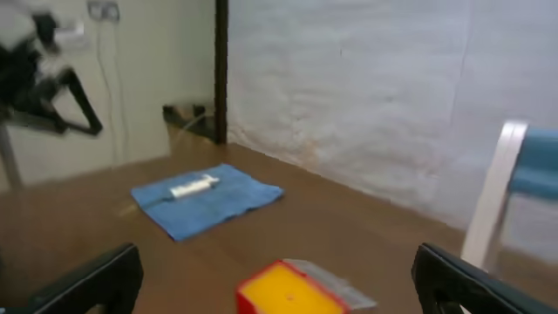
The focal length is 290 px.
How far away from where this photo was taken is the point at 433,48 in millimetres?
597

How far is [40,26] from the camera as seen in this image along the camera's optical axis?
31.1 centimetres

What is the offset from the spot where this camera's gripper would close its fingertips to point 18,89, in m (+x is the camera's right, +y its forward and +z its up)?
(-0.254, 0.179, 0.099)

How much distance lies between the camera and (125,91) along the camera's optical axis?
175.4cm

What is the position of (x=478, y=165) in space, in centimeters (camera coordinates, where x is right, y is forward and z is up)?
(40.4, 57.1, -1.2)

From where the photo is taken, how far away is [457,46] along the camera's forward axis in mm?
564

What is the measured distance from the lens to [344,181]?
828mm

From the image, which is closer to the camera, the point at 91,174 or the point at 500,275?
the point at 500,275

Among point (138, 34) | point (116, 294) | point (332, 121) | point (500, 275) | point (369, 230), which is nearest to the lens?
point (116, 294)

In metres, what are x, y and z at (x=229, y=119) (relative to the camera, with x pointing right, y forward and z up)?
(-0.204, 1.226, 0.169)

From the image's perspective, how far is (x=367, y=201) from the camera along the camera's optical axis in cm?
72.8

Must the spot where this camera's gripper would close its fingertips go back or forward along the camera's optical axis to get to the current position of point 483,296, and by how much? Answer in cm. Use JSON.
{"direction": "back", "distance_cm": 3.3}

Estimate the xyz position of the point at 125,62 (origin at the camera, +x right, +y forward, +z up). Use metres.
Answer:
(-0.912, 1.713, 0.584)

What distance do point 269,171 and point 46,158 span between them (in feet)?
4.362

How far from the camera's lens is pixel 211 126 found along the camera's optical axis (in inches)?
60.41

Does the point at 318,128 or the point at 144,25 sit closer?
the point at 318,128

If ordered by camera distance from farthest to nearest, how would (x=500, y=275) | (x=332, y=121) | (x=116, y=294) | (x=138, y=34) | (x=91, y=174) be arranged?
(x=138, y=34)
(x=91, y=174)
(x=332, y=121)
(x=500, y=275)
(x=116, y=294)

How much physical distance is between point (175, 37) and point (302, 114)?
1.389 metres

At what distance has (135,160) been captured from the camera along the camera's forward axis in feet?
6.242

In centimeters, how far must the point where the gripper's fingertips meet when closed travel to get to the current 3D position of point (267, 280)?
32.0

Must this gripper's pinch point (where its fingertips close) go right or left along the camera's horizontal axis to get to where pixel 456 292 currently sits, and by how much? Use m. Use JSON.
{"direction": "right", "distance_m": 0.047}

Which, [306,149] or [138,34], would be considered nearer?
[306,149]

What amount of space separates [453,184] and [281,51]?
0.633 meters

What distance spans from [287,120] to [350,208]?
394 millimetres

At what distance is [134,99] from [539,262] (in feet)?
6.465

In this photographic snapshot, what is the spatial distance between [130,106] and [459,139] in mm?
1803

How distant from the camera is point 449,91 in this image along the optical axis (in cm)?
58.8
